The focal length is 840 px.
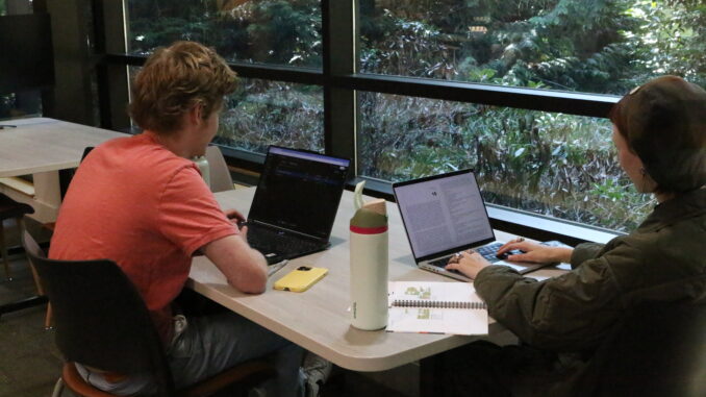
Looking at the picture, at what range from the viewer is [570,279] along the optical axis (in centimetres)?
174

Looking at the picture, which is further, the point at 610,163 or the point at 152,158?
the point at 610,163

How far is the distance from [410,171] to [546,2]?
107 cm

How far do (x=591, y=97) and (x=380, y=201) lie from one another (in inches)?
61.3

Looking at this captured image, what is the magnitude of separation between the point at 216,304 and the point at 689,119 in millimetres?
1341

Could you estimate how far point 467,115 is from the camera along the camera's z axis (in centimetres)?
368

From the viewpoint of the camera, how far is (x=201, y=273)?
2.20 metres

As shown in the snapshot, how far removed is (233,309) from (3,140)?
268 cm

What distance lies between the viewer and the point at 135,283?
2.06 metres

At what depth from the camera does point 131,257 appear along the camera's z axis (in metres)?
2.03

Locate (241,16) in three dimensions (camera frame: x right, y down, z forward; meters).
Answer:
(-0.64, -1.05, 4.84)

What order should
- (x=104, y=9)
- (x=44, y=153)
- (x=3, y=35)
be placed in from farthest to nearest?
(x=104, y=9), (x=3, y=35), (x=44, y=153)

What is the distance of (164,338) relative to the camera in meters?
2.09

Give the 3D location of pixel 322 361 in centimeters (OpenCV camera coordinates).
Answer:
(-10, 53, 275)

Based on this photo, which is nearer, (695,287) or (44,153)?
(695,287)

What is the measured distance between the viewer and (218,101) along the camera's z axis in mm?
2178

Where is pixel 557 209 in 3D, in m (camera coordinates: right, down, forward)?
(0.83, 0.05, 3.41)

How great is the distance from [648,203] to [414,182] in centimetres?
124

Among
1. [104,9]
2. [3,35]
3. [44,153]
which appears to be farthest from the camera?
[104,9]

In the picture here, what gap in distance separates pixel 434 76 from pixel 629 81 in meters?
0.96

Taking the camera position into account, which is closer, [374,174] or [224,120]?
[374,174]

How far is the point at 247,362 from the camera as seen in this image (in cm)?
217

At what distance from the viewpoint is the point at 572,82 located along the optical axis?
3252 mm
